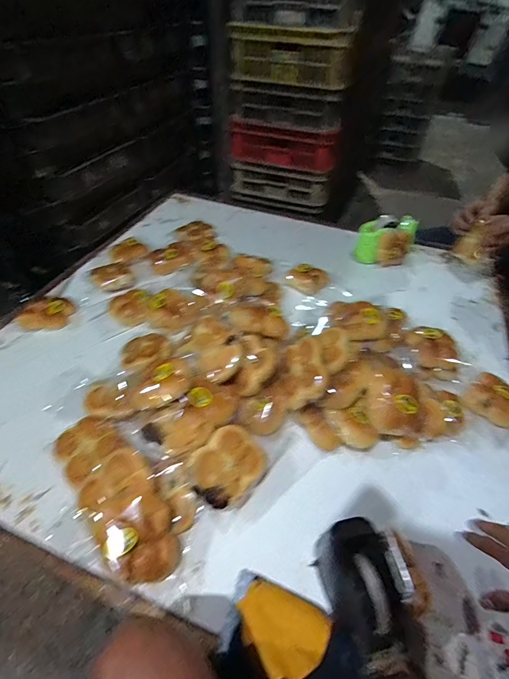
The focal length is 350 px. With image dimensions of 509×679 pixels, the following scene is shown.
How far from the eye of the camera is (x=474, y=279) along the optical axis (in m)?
1.072

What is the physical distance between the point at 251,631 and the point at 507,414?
615mm

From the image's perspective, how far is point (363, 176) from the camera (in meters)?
2.340

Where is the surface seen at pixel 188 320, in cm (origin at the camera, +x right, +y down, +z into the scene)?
(-15.8, -4.7, 84.7)

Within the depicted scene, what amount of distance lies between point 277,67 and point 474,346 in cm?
110.1

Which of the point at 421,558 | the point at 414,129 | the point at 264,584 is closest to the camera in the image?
the point at 264,584

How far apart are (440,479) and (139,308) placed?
740 mm

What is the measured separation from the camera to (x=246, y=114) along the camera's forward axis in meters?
1.337

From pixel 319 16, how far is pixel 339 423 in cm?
119.0

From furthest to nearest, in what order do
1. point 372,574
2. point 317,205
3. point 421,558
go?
point 317,205
point 421,558
point 372,574

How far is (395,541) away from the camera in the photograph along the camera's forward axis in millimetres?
474

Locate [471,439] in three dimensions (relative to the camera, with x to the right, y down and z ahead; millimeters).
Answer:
(415, 191, 672)

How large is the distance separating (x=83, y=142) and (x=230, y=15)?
2.159 feet

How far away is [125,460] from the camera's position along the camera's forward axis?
22.84 inches

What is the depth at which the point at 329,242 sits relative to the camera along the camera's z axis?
1163 millimetres

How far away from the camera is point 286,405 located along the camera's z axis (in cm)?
65.5

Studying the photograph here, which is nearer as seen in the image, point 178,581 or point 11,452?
point 178,581

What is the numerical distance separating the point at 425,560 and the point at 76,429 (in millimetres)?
633

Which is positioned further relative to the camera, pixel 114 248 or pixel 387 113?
pixel 387 113

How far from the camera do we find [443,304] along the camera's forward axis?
0.989 m

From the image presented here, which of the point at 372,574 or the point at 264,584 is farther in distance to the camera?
the point at 264,584

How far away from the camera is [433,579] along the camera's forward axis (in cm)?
54.0

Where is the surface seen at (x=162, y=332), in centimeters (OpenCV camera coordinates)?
(-22.2, -1.7, 84.6)
